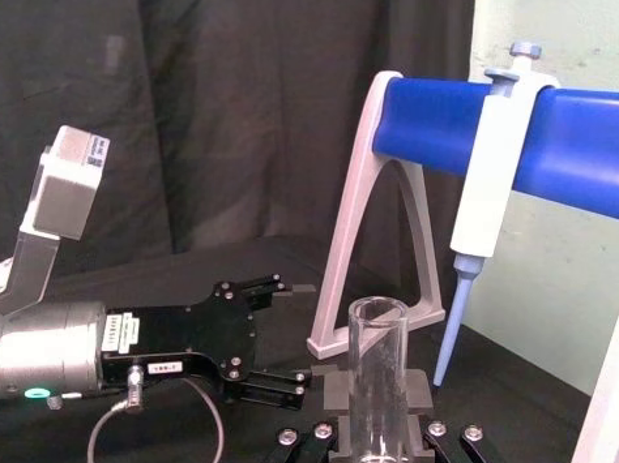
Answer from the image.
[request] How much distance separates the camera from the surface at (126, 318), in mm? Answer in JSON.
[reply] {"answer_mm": 345}
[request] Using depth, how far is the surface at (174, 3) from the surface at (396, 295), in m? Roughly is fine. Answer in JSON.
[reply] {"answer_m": 0.47}
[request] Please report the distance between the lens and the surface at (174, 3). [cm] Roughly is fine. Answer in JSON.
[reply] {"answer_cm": 67}
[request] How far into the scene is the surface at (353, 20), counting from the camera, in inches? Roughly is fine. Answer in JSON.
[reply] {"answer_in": 30}
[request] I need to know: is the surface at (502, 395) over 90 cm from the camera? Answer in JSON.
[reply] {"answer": false}
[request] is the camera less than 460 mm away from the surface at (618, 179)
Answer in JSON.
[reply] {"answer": true}
